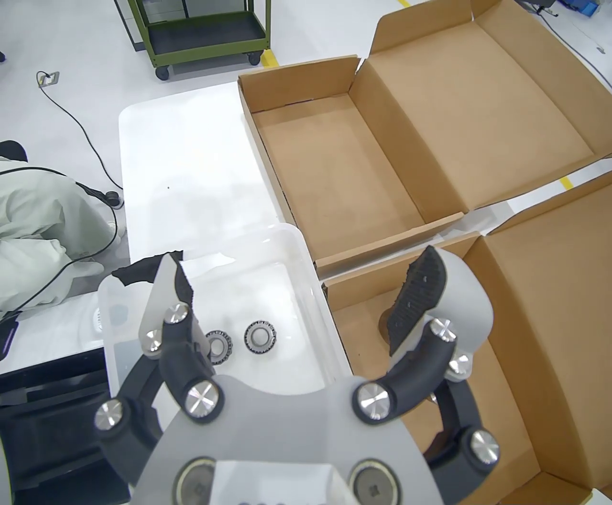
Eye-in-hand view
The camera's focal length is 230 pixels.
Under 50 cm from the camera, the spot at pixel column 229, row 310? Yes.
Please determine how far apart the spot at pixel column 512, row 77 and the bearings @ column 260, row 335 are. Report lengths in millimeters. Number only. 511
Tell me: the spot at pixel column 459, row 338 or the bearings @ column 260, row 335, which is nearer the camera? spot at pixel column 459, row 338
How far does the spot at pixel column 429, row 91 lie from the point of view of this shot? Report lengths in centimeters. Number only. 32.4
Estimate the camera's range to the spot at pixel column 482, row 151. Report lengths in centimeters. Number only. 28.8
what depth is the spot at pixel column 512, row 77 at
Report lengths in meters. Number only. 0.300
